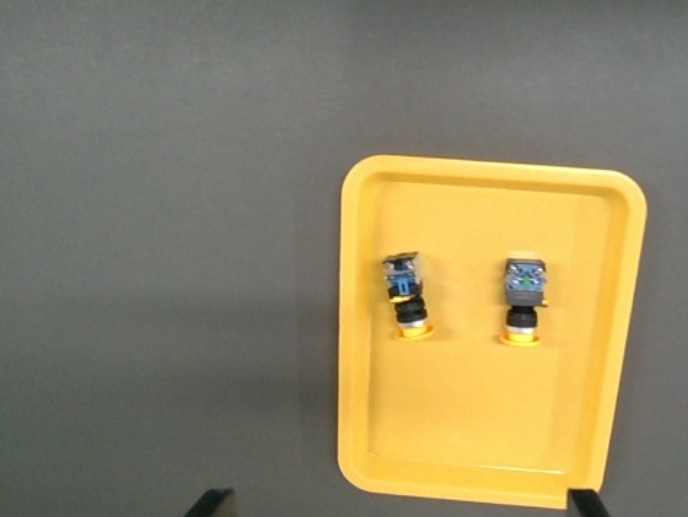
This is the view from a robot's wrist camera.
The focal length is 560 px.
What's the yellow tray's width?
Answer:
approximately 26.2 cm
